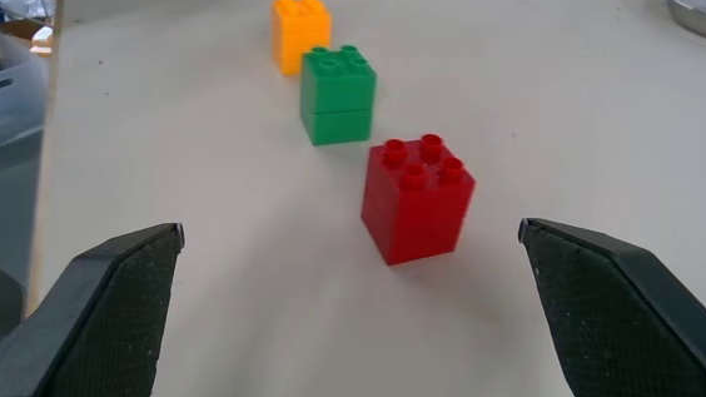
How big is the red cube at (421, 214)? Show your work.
Physical span ≈ 4.7 cm
Endpoints: (405, 141), (431, 255)
Span in pixels = √((431 - 405)² + (255 - 141)²) = 117 px
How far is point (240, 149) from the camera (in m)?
0.25
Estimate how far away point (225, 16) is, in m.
0.39
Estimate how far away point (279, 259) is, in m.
0.20
